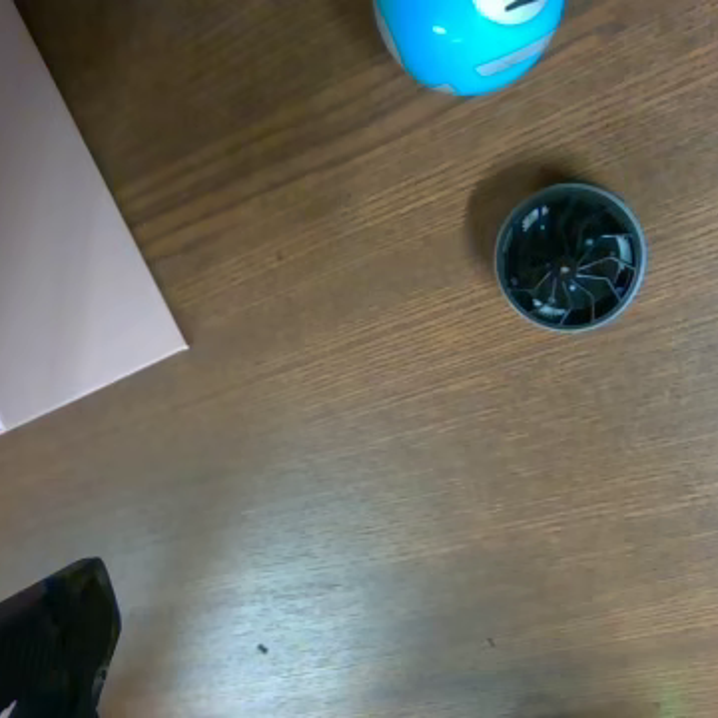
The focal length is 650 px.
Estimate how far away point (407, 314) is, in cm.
28.0
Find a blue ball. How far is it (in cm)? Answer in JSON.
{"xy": [465, 42], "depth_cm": 19.2}
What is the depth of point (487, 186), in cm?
25.4
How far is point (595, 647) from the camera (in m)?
0.305
